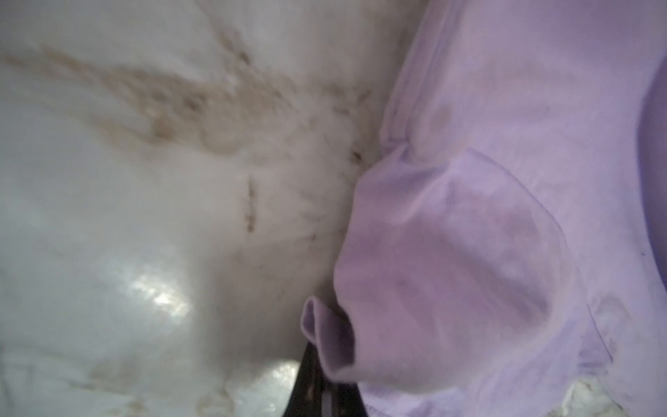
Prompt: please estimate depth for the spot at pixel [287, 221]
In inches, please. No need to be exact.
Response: Roughly 3 in.

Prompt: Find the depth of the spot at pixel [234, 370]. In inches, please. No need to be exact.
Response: Roughly 4 in.

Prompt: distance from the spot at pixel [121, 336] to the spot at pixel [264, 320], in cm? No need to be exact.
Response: Roughly 4 cm.

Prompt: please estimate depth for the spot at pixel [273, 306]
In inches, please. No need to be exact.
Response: Roughly 4 in.

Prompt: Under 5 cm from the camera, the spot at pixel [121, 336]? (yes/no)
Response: No.

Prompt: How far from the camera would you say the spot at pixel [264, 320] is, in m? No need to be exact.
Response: Roughly 0.09 m.

